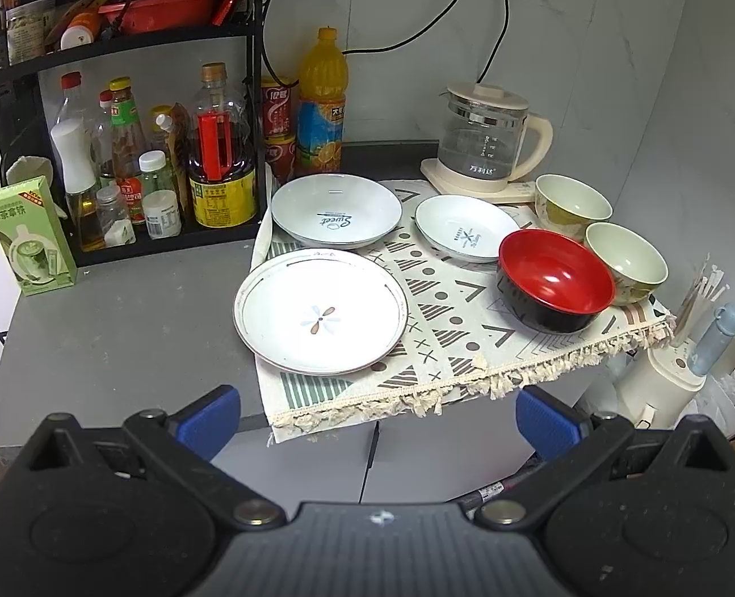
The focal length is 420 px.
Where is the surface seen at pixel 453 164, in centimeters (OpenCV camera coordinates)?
(15.0, -23.5, 70.7)

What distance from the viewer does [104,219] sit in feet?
1.657

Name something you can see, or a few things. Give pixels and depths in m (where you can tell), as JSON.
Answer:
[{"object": "green carton", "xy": [30, 239], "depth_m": 0.422}, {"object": "small white plate", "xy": [467, 227], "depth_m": 0.664}, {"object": "glass kettle", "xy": [484, 139]}, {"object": "orange juice bottle", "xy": [322, 102], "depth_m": 0.616}, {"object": "deeper white plate", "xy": [336, 211], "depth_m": 0.666}, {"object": "patterned cloth", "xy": [441, 329], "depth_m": 0.506}]

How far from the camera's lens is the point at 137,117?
0.489m

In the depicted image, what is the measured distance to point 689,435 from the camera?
0.237 ft

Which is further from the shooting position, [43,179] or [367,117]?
[367,117]

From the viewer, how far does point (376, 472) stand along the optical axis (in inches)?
25.37

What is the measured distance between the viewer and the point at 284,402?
412 millimetres

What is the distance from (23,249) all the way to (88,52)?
0.270 meters

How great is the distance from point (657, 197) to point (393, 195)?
3.063 ft

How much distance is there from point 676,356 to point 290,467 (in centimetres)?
91.7

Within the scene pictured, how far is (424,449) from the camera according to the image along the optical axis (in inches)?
25.03

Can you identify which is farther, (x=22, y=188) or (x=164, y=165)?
(x=164, y=165)

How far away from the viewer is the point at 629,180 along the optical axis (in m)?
1.121

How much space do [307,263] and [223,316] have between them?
12.7cm

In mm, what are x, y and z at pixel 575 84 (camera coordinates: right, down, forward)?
(498, -512, 829)

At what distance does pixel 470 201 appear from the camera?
0.684 metres

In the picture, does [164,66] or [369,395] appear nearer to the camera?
[369,395]
